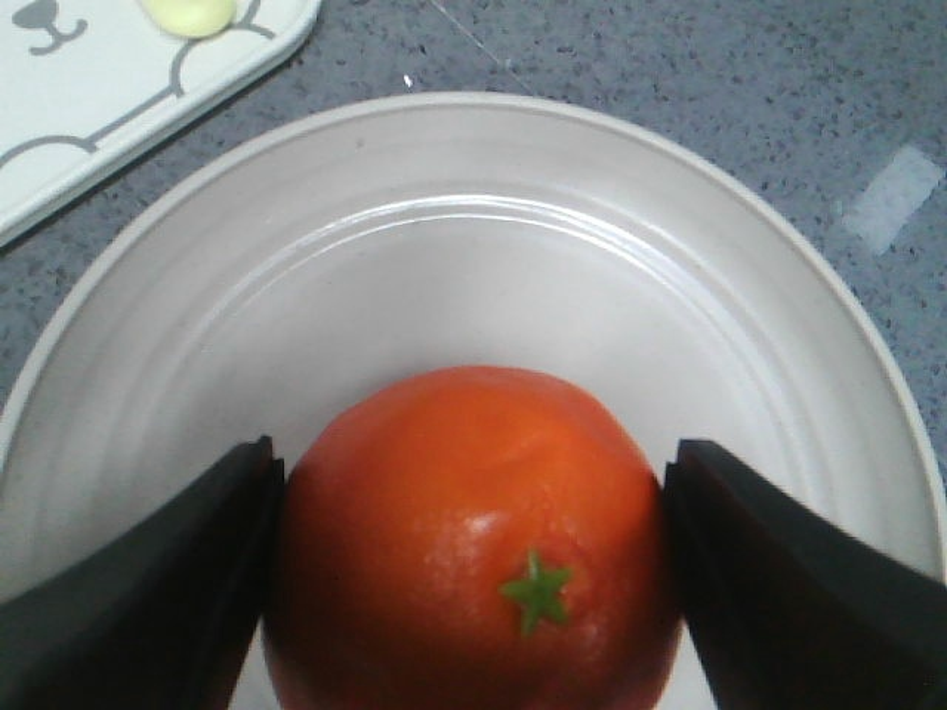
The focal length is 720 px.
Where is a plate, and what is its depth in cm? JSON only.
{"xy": [382, 240], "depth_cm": 18.2}
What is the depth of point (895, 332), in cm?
20.2
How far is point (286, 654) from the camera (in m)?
0.101
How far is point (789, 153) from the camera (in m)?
0.216
